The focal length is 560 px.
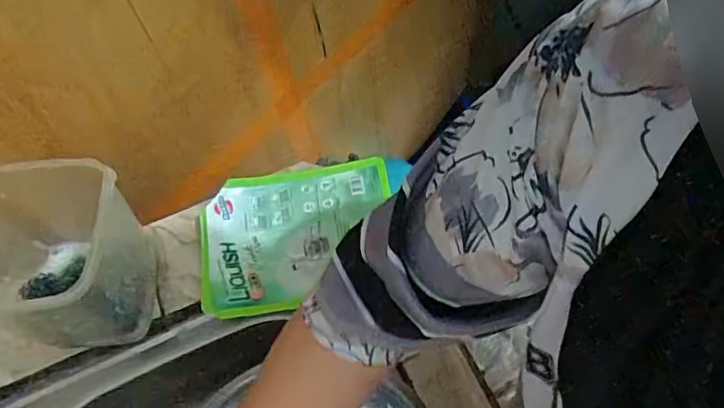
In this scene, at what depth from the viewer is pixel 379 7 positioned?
2.966ft

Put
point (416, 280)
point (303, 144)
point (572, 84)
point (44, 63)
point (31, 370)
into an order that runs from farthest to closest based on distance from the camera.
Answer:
point (303, 144) → point (44, 63) → point (31, 370) → point (416, 280) → point (572, 84)

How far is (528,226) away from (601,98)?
70 mm

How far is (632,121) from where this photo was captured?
0.703 feet

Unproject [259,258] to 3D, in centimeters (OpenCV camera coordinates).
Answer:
(-10.7, 5.7, 58.2)

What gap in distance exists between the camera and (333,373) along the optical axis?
37.5 centimetres

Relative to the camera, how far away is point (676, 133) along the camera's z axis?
0.212m

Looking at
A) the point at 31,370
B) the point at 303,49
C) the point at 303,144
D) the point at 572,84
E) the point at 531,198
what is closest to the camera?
the point at 572,84

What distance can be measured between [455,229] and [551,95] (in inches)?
3.57

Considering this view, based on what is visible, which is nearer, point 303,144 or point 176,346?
point 176,346

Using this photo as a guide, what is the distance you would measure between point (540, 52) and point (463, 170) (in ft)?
0.232

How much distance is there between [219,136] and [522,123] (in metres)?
0.740

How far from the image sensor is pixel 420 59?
44.67 inches

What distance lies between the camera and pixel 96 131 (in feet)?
2.553

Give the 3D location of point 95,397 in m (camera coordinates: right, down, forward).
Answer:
(-0.259, 0.188, 0.542)

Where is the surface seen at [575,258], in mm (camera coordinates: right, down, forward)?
(95, 24, 247)

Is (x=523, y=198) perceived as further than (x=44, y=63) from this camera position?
No

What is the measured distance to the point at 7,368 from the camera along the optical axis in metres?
0.534

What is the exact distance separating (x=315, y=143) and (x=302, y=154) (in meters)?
0.033

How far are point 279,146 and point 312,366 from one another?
2.272ft

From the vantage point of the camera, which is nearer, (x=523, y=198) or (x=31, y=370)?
(x=523, y=198)

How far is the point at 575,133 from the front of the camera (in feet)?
0.754

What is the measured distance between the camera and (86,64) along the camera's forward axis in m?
0.656
